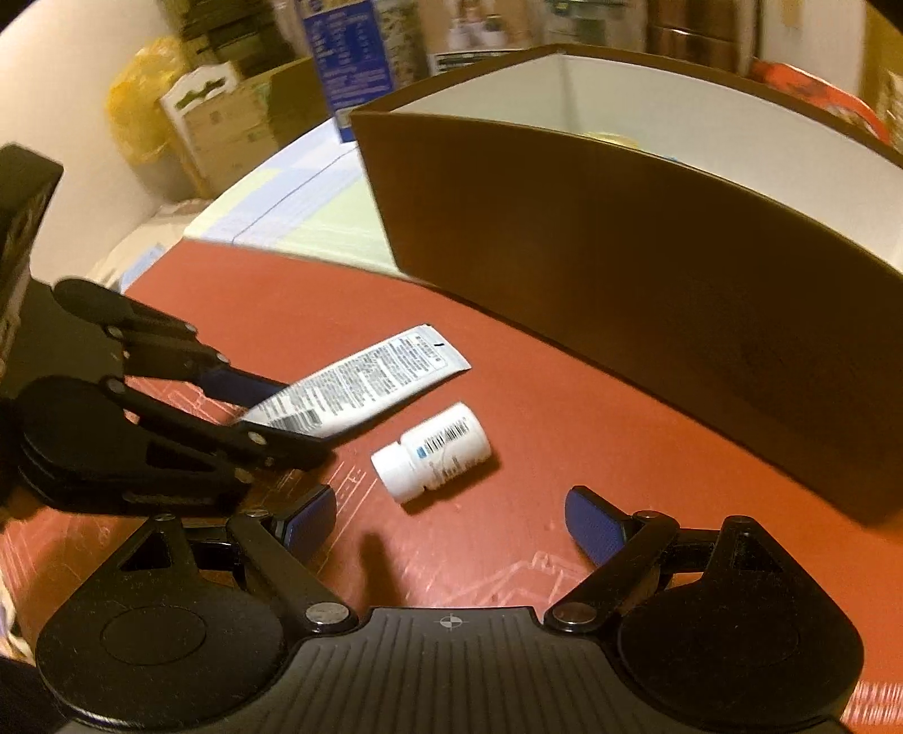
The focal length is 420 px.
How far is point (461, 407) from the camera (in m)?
0.180
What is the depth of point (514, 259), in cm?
19.6
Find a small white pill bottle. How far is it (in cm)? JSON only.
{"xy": [435, 452], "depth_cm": 17.0}
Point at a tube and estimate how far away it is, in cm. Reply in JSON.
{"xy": [373, 379], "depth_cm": 22.0}
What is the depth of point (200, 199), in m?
1.176
